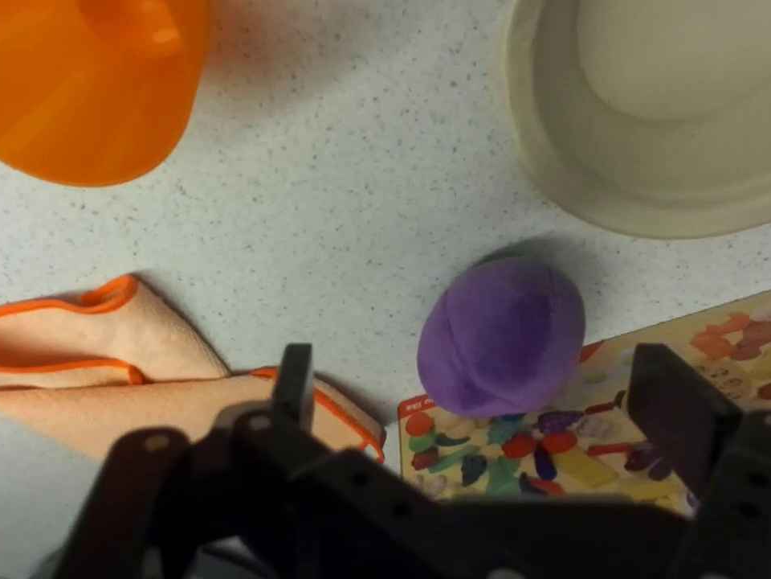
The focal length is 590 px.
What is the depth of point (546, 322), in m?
0.244
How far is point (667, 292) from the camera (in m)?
0.296
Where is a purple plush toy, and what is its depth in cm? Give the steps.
Position in the image: (506, 322)
Endpoints: (483, 416), (521, 257)
Span in pixels = sqrt((521 - 483)^2 + (416 - 257)^2) = 163 px
True span: about 7.4 cm
Depth = focal length * true span / span in pixels = 590 * 7.4 / 163 = 26.8 cm
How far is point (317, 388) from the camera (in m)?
0.333
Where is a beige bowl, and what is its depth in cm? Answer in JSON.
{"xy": [688, 99], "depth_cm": 23.4}
